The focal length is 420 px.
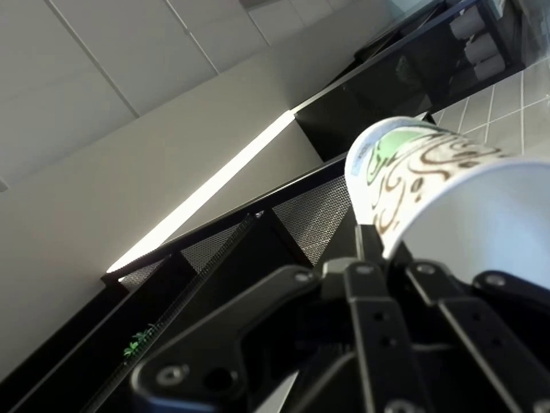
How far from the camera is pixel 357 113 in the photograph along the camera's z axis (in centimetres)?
175.8

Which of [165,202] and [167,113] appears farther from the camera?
[167,113]

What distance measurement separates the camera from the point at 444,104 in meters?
1.655

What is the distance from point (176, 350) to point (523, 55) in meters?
1.878

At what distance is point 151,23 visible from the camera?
1.683m

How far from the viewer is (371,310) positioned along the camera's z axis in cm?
9.8

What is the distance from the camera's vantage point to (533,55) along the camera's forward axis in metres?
1.653

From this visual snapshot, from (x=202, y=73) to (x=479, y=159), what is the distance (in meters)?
1.770

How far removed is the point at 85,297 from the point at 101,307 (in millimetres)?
49

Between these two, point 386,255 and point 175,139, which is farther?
point 175,139

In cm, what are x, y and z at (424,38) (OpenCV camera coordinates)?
(56.6, -63.8, 157.0)

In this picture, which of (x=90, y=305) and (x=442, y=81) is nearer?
(x=90, y=305)

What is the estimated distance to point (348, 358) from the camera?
0.298 feet

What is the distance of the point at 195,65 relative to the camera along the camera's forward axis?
5.812 feet

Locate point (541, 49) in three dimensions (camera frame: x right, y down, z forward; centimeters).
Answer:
(109.3, -64.5, 167.8)

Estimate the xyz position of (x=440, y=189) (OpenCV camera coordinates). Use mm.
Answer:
(54, -6, 135)

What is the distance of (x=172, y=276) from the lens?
0.856m

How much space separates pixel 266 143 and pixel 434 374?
5.110 ft

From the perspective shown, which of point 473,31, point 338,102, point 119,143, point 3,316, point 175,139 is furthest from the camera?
point 338,102

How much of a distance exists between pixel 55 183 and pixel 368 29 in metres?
2.440

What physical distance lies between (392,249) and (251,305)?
5.8 centimetres

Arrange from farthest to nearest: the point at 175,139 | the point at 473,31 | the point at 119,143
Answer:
1. the point at 473,31
2. the point at 175,139
3. the point at 119,143

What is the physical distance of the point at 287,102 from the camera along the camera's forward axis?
1.868m
